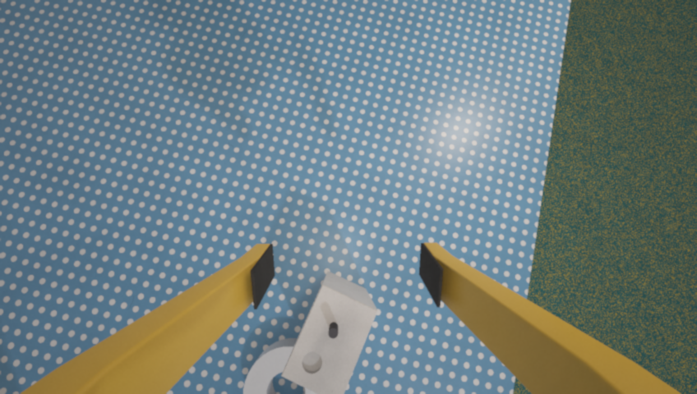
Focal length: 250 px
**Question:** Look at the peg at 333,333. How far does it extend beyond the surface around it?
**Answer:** 0.5 inches.

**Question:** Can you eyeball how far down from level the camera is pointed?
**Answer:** 80°.

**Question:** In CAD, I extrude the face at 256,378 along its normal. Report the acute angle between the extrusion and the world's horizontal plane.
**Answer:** 90°.

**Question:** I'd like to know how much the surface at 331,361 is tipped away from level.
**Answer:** 0°.

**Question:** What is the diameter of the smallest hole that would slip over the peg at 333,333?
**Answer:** 0.2 inches.

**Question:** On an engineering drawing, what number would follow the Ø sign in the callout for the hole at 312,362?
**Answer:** 0.5 inches.

